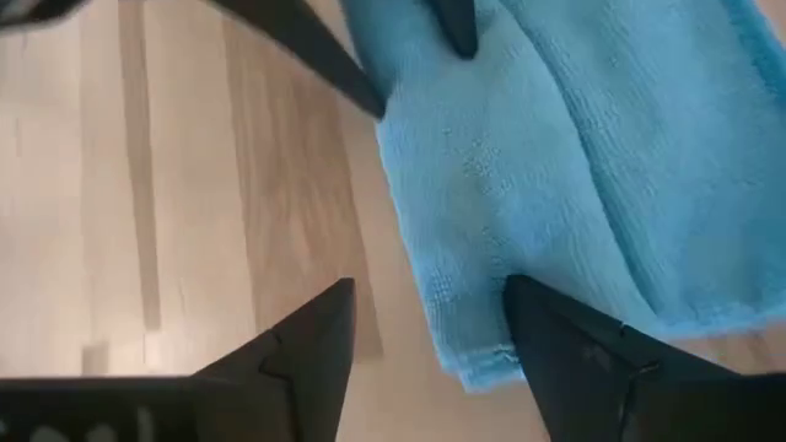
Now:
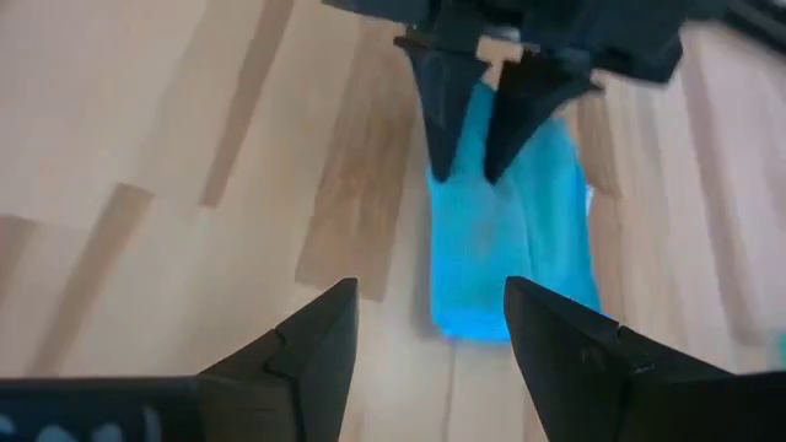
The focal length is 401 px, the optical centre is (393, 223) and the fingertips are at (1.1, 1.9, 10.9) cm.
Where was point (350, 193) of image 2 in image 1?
[284, 214]
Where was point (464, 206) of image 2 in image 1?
[427, 133]
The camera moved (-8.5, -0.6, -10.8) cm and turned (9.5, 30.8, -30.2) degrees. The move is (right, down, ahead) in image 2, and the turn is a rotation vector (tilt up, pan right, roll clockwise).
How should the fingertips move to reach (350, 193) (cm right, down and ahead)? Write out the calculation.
Same point in image 1: (284, 214)
Lens distortion: small
Corrected for the turn = (284, 214) rotated by (-9.5, -30.8, 30.2) degrees = (2, 144)
Parallax in x = 2 − 350 = -348 px
Pixels from centre = 2 − 393 = -391 px
Depth = (focal length × move right − pixels from centre × move ahead) ÷ parallax = (401 × (-8.5) − (-391) × (-10.8)) ÷ (-348) = (-3408.5 − 4222.8) ÷ (-348) = -7631.3 ÷ (-348) = 21.9 cm
Right of the camera = (x − centre x) × depth ÷ focal length = (350 − 393) × 21.9 ÷ 401 = -2.3 cm
Down from the camera = (y − centre y) × depth ÷ focal length = (193 − 223) × 21.9 ÷ 401 = -1.6 cm
From the fingertips = (right, down, depth) − fingertips = (-2.3, -1.6, 21.9) − (1.1, 1.9, 10.9) = (-3.4, -3.5, 11.0) cm
Would the fingertips close on that exact spot? no
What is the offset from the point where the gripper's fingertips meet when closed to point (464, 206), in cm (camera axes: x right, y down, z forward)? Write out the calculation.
Same point in image 1: (427, 133)
Lens distortion: small
Corrected for the turn = (427, 133) rotated by (-9.5, -30.8, 30.2) degrees = (238, 167)
Parallax in x = 238 − 464 = -226 px
Pixels from centre = 238 − 393 = -155 px
Depth = (focal length × move right − pixels from centre × move ahead) ÷ parallax = (401 × (-8.5) − (-155) × (-10.8)) ÷ (-226) = (-3408.5 − 1674) ÷ (-226) = -5082.5 ÷ (-226) = 22.5 cm
Right of the camera = (x − centre x) × depth ÷ focal length = (464 − 393) × 22.5 ÷ 401 = 4.0 cm
Down from the camera = (y − centre y) × depth ÷ focal length = (206 − 223) × 22.5 ÷ 401 = -1.0 cm
From the fingertips = (right, down, depth) − fingertips = (4.0, -1.0, 22.5) − (1.1, 1.9, 10.9) = (2.9, -2.9, 11.6) cm
Would the fingertips close on that exact spot? no
